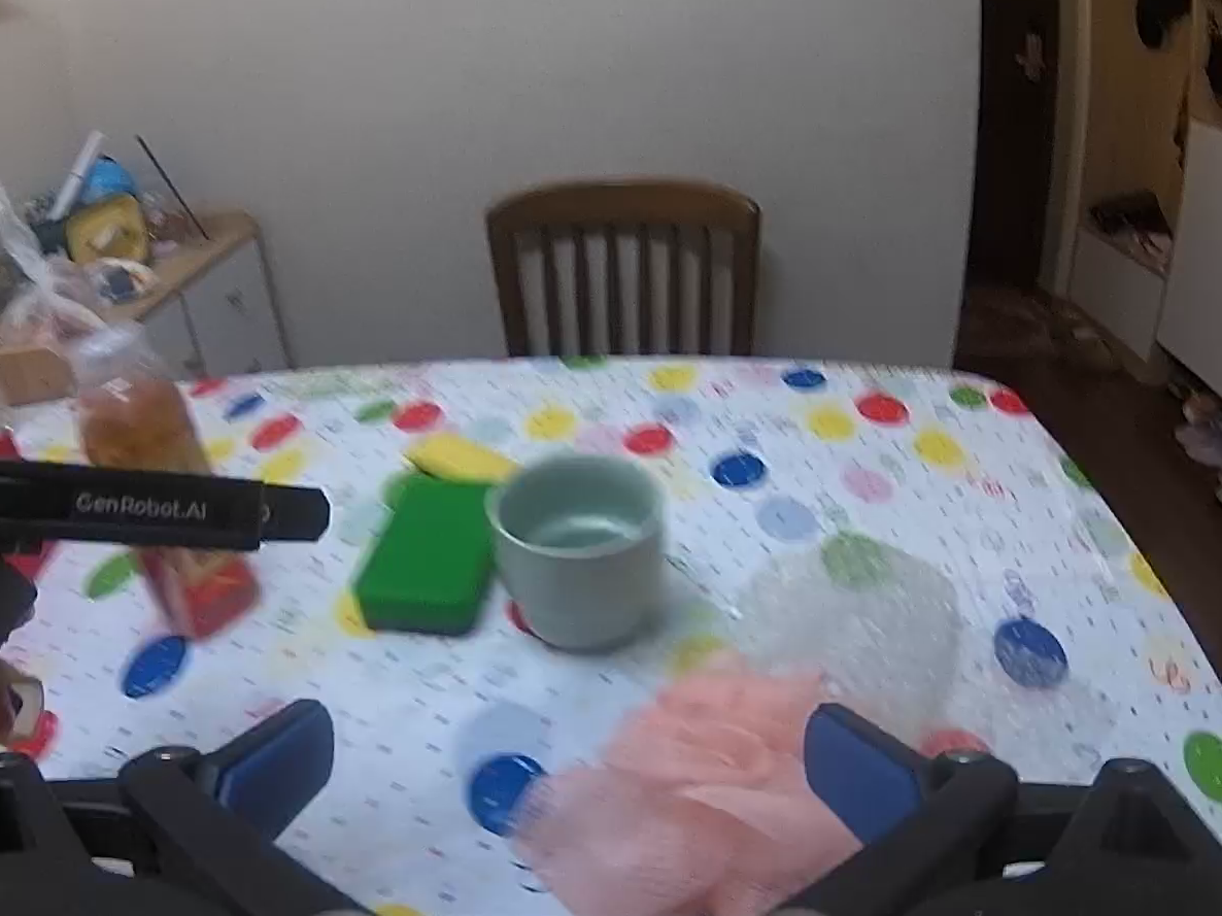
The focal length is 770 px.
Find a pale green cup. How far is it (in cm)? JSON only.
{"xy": [576, 522], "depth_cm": 43.1}
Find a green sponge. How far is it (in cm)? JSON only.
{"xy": [427, 574], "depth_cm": 41.8}
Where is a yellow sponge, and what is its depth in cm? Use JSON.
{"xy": [455, 458], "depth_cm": 53.5}
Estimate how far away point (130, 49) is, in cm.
102.9
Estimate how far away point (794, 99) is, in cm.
109.0
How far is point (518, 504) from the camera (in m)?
0.409
